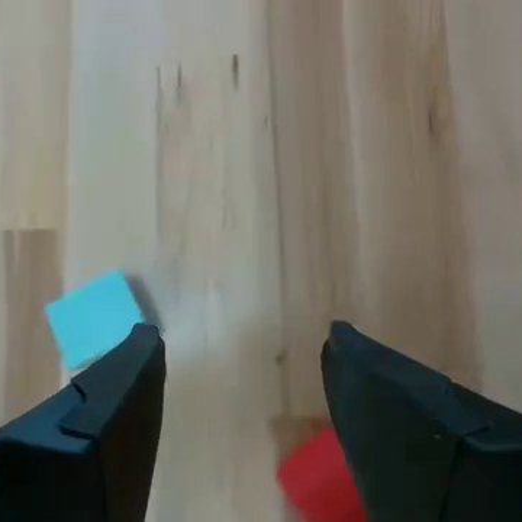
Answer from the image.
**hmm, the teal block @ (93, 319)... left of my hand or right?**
left

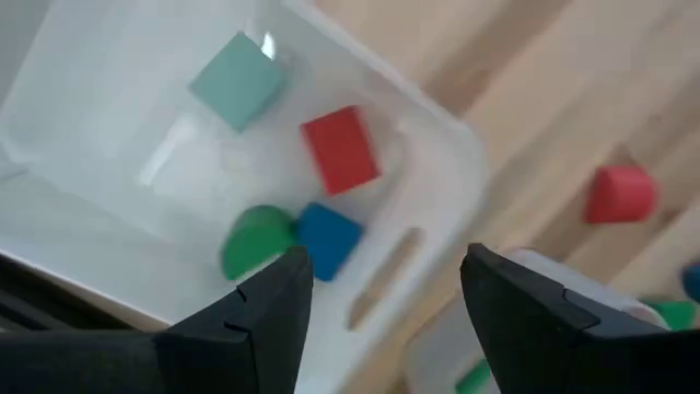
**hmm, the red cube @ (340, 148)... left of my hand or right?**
left

